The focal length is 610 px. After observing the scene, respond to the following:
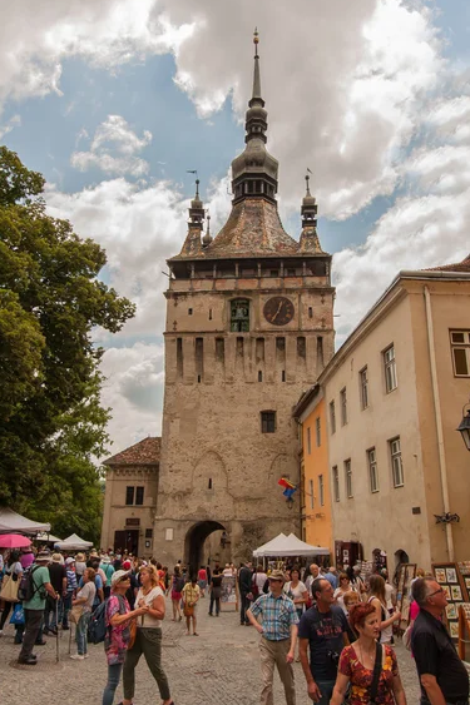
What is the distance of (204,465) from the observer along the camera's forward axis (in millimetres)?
37693

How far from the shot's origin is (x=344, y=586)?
10.1 meters

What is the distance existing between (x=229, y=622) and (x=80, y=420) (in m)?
17.8

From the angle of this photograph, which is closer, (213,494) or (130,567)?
(130,567)

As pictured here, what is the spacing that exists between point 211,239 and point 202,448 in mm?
19418

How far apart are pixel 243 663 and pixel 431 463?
20.0 feet

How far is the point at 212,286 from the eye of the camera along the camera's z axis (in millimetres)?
41149

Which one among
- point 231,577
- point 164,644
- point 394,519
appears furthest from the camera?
point 231,577

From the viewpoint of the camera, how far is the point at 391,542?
635 inches

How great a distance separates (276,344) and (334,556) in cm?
1810

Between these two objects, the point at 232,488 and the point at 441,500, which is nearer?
the point at 441,500

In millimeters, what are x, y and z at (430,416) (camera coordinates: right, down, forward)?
(4534, 1481, 14181)

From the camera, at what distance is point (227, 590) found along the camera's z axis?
23320 mm

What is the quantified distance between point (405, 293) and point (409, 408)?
9.30 feet

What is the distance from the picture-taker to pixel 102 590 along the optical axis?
499 inches

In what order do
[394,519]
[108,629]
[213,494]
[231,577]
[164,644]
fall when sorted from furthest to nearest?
[213,494] → [231,577] → [394,519] → [164,644] → [108,629]

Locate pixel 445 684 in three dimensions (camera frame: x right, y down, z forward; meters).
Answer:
(1.39, 2.19, 4.04)

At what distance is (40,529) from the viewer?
61.6 feet

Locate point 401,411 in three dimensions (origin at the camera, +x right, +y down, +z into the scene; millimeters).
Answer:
(4179, 1475, 15330)

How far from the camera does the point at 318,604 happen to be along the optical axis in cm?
565

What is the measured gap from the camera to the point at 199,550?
4122 cm

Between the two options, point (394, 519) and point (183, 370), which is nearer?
point (394, 519)

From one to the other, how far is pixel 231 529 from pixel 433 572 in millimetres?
25869
